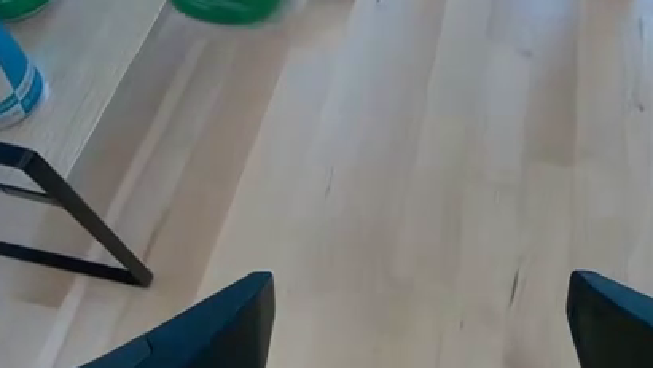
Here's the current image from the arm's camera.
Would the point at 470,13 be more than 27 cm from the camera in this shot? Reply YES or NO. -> YES
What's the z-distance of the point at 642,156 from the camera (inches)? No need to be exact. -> 18 in.
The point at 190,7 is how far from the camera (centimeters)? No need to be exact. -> Roughly 26 cm.
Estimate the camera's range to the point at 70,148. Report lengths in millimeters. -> It's about 289 mm away.
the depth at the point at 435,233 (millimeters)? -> About 418 mm.
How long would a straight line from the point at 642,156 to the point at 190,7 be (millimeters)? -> Somewhere around 408 mm.
